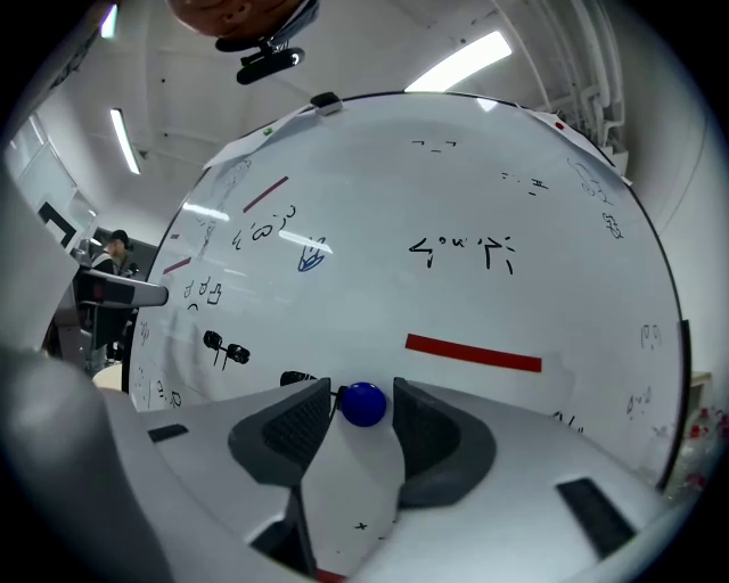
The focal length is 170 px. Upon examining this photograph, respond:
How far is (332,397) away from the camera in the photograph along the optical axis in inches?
4.31

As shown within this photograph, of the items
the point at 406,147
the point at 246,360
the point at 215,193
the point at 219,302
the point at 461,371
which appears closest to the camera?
the point at 461,371

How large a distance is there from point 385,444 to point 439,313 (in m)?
0.097

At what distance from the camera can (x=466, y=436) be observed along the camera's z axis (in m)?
0.042

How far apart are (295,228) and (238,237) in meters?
0.091

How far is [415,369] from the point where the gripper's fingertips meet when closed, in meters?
0.041

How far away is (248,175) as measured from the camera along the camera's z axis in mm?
244

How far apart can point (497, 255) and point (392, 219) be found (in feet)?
0.311

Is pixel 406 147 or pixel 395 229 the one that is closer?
pixel 395 229

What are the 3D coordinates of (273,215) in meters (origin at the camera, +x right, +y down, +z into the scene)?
(-0.108, -0.094, 0.183)

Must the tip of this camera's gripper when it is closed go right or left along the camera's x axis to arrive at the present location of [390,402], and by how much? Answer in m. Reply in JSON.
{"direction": "right", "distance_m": 0.025}

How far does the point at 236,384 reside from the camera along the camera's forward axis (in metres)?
0.125

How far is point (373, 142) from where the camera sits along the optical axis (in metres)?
0.198

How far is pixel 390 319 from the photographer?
0.119 metres

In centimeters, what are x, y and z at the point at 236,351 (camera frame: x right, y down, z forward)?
(-11.9, 5.4, 13.5)

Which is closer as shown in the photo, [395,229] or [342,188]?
[395,229]

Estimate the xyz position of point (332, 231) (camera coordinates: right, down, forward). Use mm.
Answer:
(-30, -59, 155)

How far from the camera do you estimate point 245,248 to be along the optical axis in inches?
6.90

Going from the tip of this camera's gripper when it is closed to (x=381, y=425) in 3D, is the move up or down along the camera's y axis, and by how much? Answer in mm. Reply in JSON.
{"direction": "down", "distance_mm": 34}

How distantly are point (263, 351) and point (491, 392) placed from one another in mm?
175

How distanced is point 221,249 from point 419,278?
24.4 centimetres

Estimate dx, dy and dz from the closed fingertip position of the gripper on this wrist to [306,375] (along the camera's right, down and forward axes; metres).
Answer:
(-0.035, 0.007, 0.011)

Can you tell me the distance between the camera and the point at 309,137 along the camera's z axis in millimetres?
247

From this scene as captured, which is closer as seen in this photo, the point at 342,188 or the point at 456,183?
the point at 456,183

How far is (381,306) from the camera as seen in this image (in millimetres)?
123

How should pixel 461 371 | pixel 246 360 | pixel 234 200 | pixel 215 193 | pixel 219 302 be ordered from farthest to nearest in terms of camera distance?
1. pixel 215 193
2. pixel 234 200
3. pixel 219 302
4. pixel 246 360
5. pixel 461 371

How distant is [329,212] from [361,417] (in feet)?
0.585
